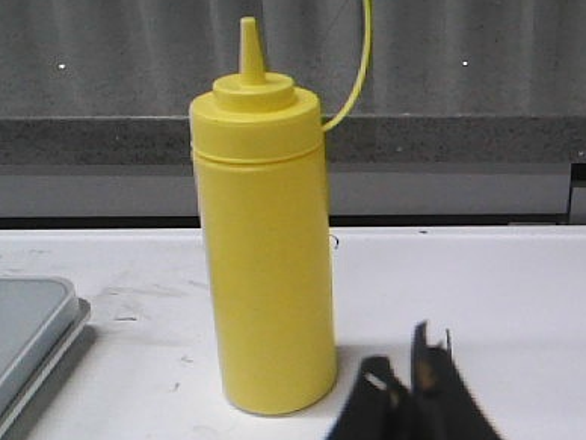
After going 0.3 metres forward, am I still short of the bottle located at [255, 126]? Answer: no
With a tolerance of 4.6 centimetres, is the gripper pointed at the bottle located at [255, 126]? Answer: no
